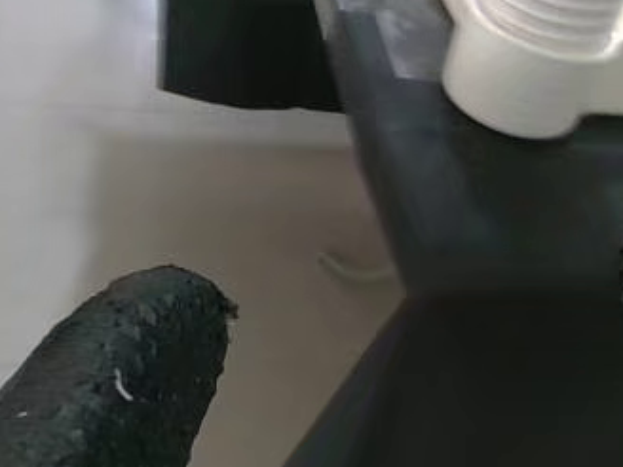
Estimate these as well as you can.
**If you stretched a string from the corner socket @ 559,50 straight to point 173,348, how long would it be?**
210 millimeters

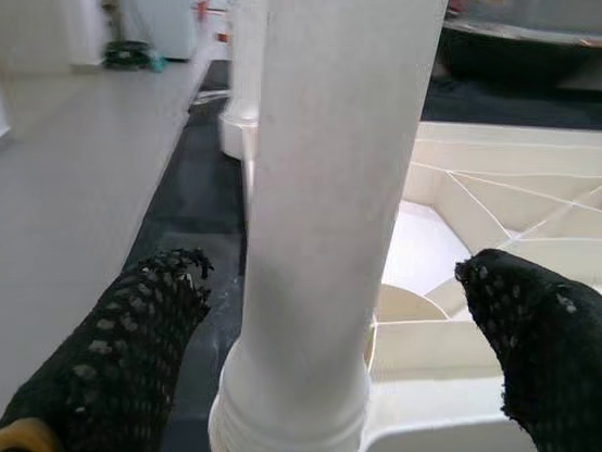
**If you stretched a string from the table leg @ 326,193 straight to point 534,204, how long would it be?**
313 millimeters

